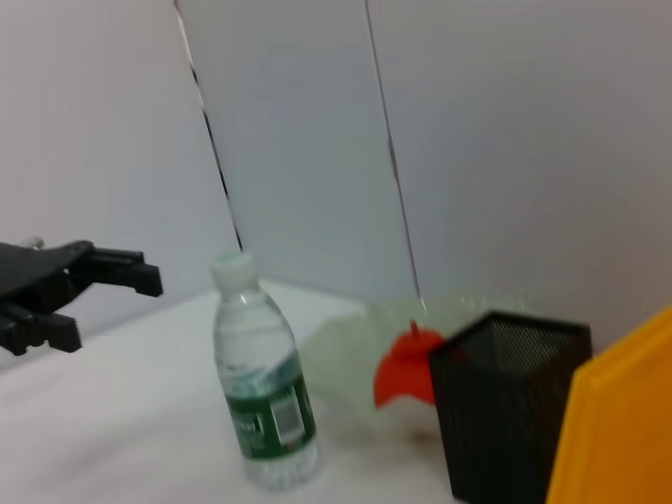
Find the bottle and give the pixel.

x=264, y=390

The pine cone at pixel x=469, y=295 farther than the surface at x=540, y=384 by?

This photo doesn't show any pine cone.

